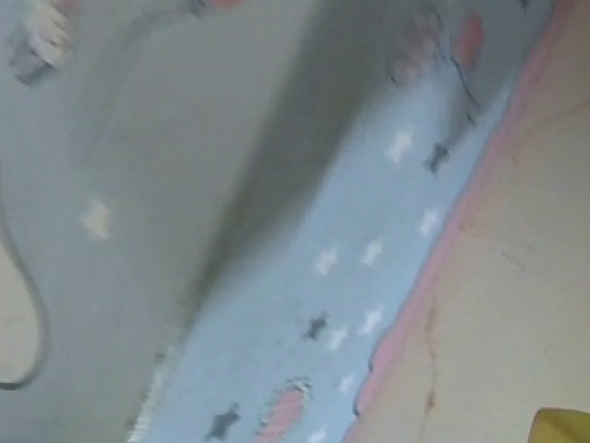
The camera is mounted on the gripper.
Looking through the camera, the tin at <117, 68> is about 9.4 cm away.
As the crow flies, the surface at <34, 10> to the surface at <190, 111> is 3.6 cm.
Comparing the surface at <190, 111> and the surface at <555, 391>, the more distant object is the surface at <555, 391>.
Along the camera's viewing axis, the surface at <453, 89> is 11.6 cm out.
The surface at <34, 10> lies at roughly 10.4 cm from the camera.
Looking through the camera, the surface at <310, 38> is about 7.9 cm away.
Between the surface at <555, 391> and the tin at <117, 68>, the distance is 9.5 cm.
